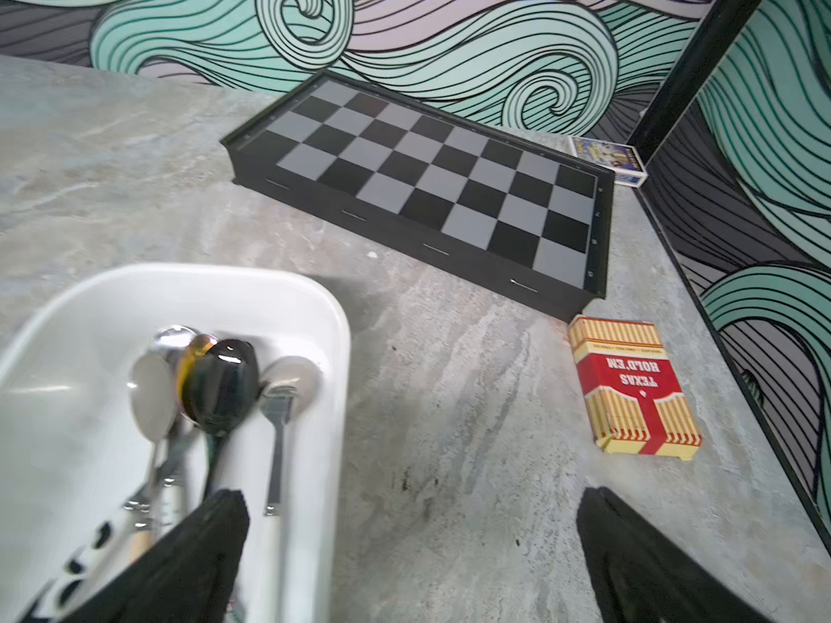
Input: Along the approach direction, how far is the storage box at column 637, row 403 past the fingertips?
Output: 132 mm
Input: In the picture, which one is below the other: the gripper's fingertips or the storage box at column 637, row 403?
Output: the gripper's fingertips
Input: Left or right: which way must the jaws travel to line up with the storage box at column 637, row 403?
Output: right
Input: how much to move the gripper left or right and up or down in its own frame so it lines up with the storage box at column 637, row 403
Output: right 164 mm and down 80 mm
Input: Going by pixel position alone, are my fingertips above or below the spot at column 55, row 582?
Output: above
